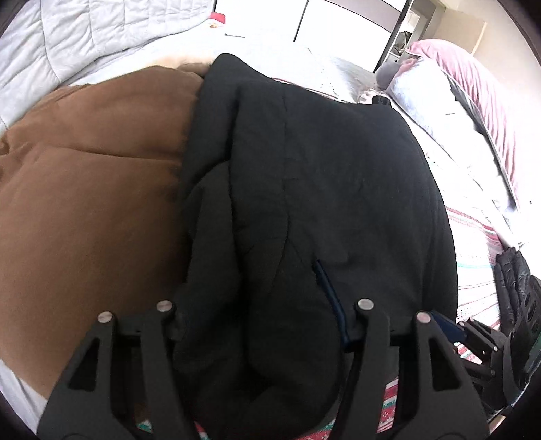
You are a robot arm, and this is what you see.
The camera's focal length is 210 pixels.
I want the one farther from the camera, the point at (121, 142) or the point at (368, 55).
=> The point at (368, 55) is more distant.
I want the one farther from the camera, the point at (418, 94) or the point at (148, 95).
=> The point at (418, 94) is more distant.
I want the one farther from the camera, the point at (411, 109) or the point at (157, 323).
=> The point at (411, 109) is more distant.
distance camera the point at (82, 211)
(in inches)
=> It's 3.6 inches away.
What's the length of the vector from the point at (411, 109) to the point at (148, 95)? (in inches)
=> Around 25.7 inches.
